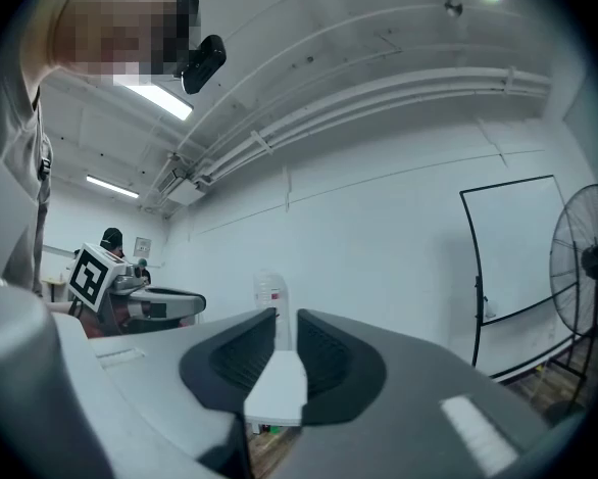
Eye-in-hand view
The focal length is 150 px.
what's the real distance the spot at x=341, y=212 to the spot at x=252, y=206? 1.27 meters
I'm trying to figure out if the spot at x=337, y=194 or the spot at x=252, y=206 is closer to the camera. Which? the spot at x=337, y=194
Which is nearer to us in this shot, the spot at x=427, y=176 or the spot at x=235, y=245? the spot at x=427, y=176
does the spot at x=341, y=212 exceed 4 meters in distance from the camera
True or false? false
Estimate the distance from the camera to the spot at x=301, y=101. 1.72 meters
